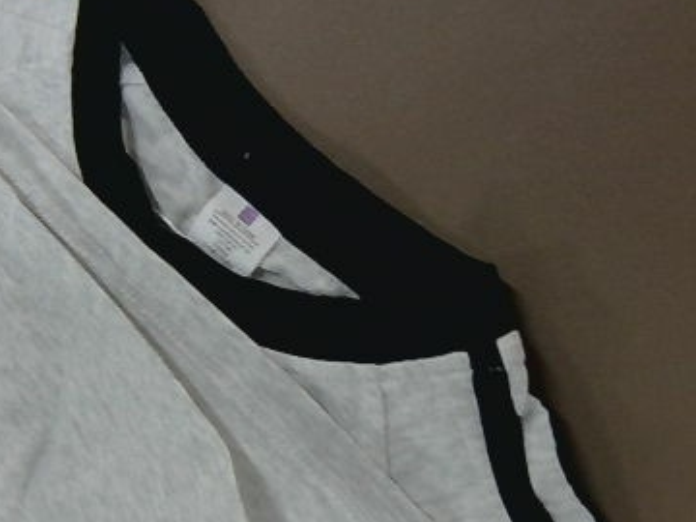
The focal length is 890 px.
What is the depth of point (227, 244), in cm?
29.4
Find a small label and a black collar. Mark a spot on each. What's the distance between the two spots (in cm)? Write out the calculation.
Small label: pixel (238, 223), depth ≈ 29.2 cm
Black collar: pixel (290, 292), depth ≈ 28.9 cm
Offset in the image plane ≈ 2.9 cm
Depth offset = 29.2 - 28.9 = 0.3 cm
Total distance = √(offset in the image plane² + depth offset²) = √(2.9² + 0.3²) = 2.9 cm
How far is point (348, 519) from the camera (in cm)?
28.8
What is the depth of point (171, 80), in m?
0.293
